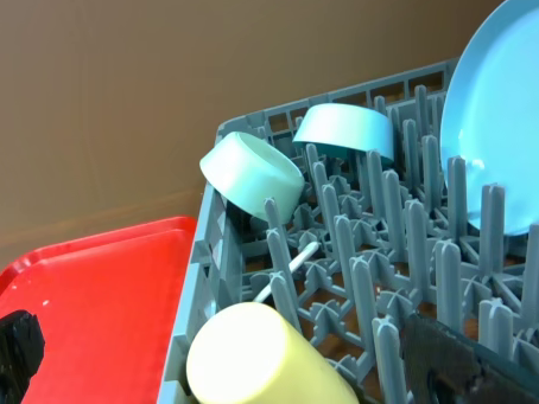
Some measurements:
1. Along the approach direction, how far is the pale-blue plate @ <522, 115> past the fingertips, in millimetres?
239 mm.
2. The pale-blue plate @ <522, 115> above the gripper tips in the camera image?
Yes.
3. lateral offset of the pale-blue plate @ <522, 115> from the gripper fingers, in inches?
From here, 9.7 in to the right.
